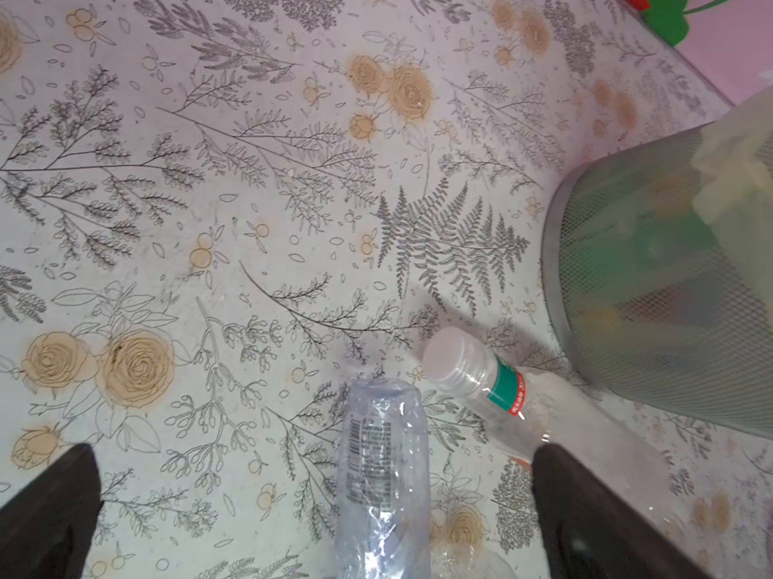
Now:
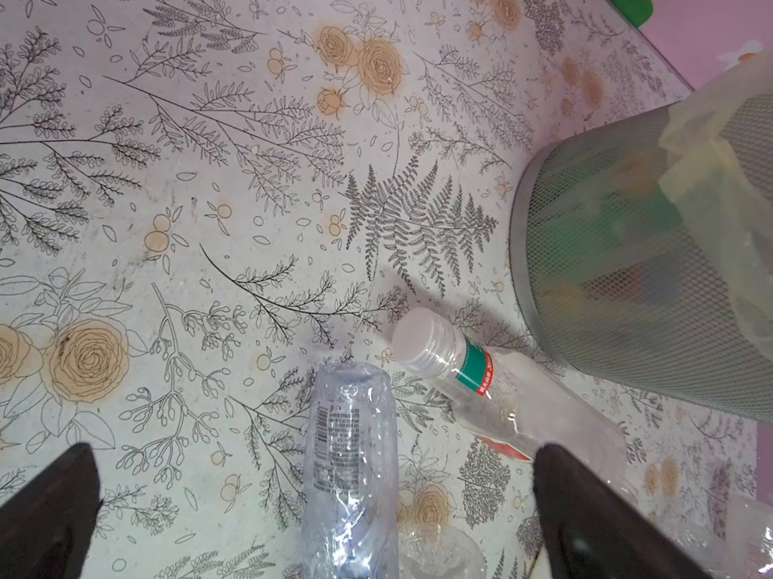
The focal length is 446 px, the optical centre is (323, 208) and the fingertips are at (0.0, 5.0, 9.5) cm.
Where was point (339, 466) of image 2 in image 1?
[371, 478]
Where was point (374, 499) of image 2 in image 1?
[406, 514]
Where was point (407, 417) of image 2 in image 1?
[439, 435]
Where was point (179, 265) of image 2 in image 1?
[220, 281]
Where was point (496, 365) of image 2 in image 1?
[529, 385]
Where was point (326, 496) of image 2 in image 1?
[358, 509]
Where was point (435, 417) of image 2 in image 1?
[468, 436]
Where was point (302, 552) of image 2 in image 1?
[335, 565]
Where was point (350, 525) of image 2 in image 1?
[382, 537]
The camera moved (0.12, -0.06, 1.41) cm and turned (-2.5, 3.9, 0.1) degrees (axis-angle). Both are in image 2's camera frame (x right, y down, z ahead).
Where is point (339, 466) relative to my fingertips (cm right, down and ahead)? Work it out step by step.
In image 1: (371, 478)
Lens distortion: small
Without the rotation = (371, 478) rotated by (2.5, -3.9, -0.1) degrees = (340, 451)
Disparity in y = 451 - 466 = -15 px
Pixels from centre = 451 - 208 = 243 px
Depth = (focal length * move down - pixels from centre * move ahead) / disparity = (446 * (-0.06) - 243 * 1.41) / (-15) = (-26.76 - 342.63) / (-15) = -369.39 / (-15) = 24.6 cm
Right of the camera ~ 0.9 cm
Down from the camera ~ 13.2 cm
From the fingertips = (right, down, depth) - fingertips = (0.9, 13.2, 24.6) - (0.0, 5.0, 9.5) = (0.9, 8.2, 15.1) cm
Is that point where the fingertips would close? no
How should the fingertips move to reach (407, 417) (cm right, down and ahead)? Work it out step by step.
In image 1: (439, 435)
Lens distortion: small
Without the rotation = (439, 435) rotated by (2.5, -3.9, -0.1) degrees = (405, 408)
Disparity in y = 408 - 417 = -9 px, too small to triangulate
Depth ~ 32.0 cm
Right of the camera ~ 6.0 cm
Down from the camera ~ 14.0 cm
From the fingertips = (right, down, depth) - fingertips = (6.0, 14.0, 32.0) - (0.0, 5.0, 9.5) = (6.0, 9.0, 22.5) cm
Is that point where the fingertips would close? no
